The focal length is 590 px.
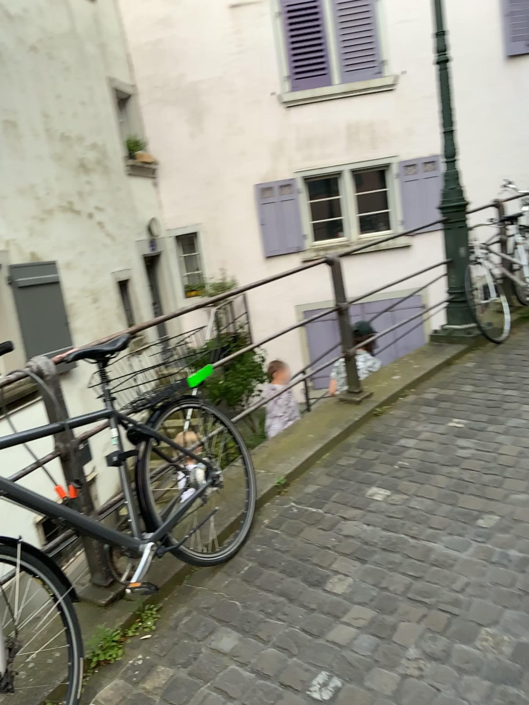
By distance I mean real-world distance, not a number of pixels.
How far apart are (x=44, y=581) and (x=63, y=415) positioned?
549mm

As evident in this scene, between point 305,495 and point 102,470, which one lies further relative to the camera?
point 305,495

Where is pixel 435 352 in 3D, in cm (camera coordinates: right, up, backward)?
(128, -2, -447)

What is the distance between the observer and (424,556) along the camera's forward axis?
89.1 inches

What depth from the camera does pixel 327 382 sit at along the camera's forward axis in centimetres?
436

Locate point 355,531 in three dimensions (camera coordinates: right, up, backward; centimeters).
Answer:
(38, -76, -249)

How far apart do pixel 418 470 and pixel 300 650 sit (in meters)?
1.23

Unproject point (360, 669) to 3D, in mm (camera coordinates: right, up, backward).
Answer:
(292, -977, -1809)

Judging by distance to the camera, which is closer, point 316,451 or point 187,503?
point 187,503

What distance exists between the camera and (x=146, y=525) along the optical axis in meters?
2.24

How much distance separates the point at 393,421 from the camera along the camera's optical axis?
3.47m

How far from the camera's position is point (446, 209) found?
14.6 ft

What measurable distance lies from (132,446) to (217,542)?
1.98ft

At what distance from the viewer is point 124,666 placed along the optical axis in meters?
1.96

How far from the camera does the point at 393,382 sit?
3980 millimetres

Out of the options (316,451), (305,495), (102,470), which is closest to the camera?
(102,470)

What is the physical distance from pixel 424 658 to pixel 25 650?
48.0 inches

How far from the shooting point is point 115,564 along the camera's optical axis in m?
2.27

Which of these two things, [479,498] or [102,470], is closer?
[102,470]

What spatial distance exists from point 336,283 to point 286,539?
1.70 meters

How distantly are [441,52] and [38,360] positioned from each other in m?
3.70

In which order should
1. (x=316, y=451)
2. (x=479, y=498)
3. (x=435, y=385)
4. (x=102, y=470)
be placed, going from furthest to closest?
(x=435, y=385) → (x=316, y=451) → (x=479, y=498) → (x=102, y=470)

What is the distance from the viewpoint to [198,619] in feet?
6.97
